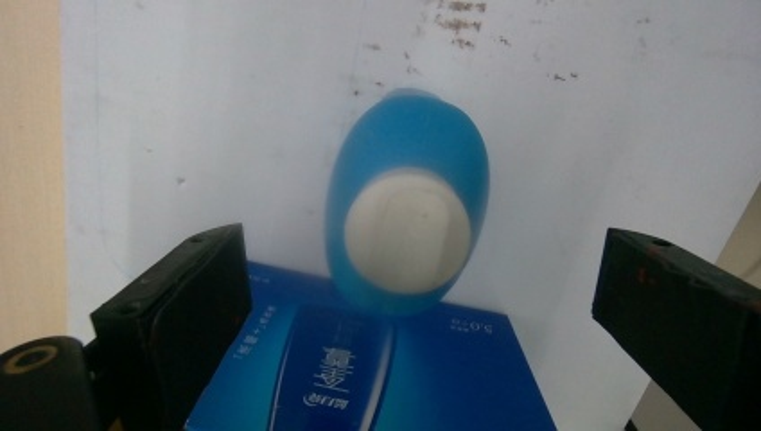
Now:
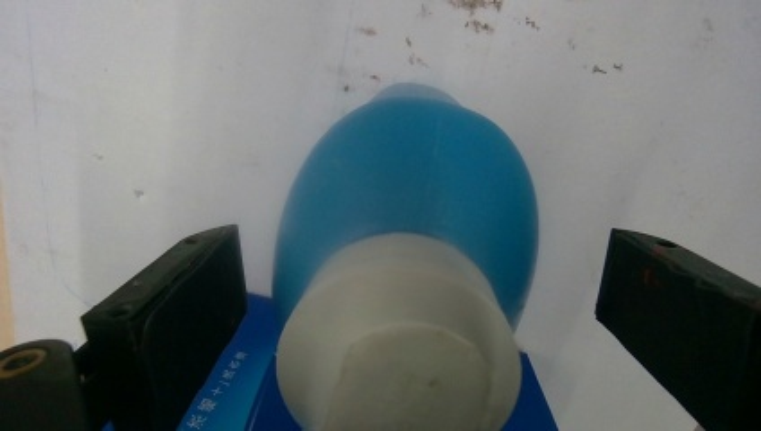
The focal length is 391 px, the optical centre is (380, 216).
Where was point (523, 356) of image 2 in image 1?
[503, 318]
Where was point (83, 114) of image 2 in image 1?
[137, 114]
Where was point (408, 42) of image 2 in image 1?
[406, 55]
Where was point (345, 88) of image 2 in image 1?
[355, 93]
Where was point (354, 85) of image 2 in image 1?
[362, 90]
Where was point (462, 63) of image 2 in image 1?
[449, 72]
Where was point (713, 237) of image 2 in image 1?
[656, 214]
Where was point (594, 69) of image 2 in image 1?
[555, 77]
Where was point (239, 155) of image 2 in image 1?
[267, 148]
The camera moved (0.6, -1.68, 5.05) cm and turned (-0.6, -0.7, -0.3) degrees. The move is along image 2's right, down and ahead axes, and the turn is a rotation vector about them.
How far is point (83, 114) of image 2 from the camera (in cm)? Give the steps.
In image 1: (137, 114)
Lens distortion: small
With the camera's turn undone = (137, 114) rotated by (0.6, 0.7, 0.3) degrees = (143, 109)
Shift in x = 143 − 83 = 60 px
Pixels from centre = 143 − 380 = -237 px
Depth = (focal length × move right − pixels from centre × move ahead) / shift = (391 × 0.6 − (-237) × 5.05) / 60 = (234.6 − (-1196.85)) / 60 = 1431.45 / 60 = 23.9 cm
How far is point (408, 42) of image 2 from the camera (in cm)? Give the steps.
In image 1: (406, 55)
Lens distortion: small
With the camera's turn undone = (406, 55) rotated by (0.6, 0.7, 0.3) degrees = (412, 50)
Shift in y = 50 − 42 = 8 px, too small to triangulate
Depth by eye ≈ 21.3 cm
